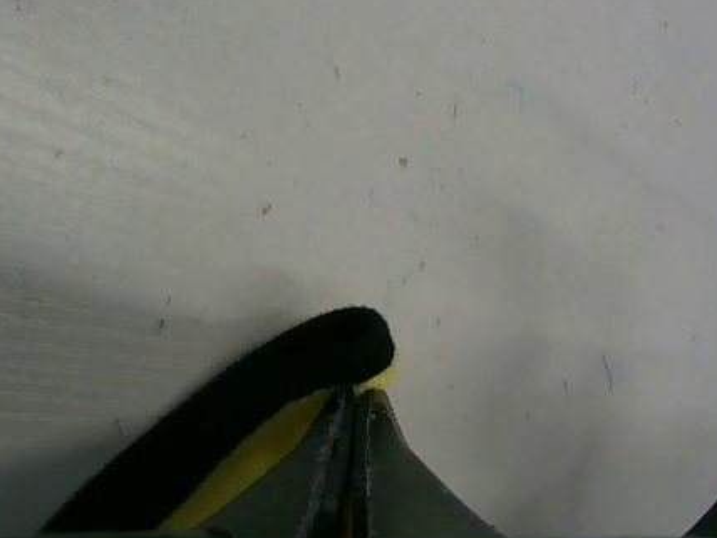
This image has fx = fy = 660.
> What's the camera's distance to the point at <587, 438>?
296 mm
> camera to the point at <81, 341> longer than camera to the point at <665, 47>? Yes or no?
no
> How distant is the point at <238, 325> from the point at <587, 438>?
209 mm
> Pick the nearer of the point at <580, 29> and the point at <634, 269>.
the point at <580, 29>
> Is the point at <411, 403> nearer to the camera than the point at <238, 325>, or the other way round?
the point at <238, 325>
